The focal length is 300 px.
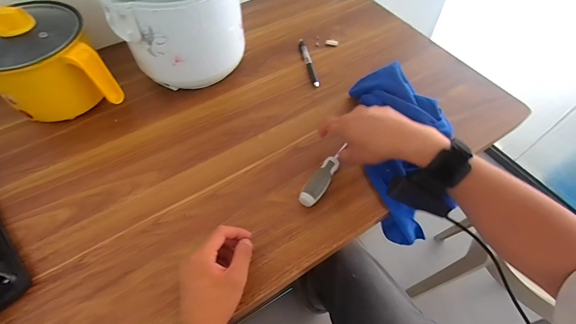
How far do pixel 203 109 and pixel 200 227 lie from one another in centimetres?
22.9

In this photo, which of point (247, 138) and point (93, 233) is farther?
point (247, 138)

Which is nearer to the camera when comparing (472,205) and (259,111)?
(472,205)

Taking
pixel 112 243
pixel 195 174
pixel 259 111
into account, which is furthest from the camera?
pixel 259 111

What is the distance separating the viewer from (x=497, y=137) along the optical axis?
0.641 meters

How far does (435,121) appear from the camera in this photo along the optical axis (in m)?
0.438

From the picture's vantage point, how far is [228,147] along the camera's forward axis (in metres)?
0.510

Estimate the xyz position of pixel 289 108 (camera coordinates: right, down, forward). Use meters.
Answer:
(0.002, -0.098, 0.561)

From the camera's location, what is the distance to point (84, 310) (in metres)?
0.366

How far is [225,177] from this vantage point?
1.571ft

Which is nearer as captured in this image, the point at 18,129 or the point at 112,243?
the point at 112,243

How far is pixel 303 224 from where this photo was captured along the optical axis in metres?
0.431

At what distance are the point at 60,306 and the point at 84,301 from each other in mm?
29

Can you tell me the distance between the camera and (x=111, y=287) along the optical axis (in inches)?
14.95

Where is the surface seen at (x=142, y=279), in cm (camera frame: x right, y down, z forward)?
(-18.5, 15.0, 38.6)

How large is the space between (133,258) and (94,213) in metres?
0.099

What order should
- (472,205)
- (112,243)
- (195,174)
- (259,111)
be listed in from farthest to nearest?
(259,111)
(195,174)
(112,243)
(472,205)

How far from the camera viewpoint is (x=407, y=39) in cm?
71.7

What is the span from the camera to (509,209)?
0.326m

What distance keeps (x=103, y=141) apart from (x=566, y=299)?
2.103 feet

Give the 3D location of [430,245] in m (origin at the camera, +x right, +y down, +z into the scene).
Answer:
(0.486, 0.286, 1.038)

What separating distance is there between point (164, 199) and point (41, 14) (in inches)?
13.76

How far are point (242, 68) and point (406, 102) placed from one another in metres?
0.331
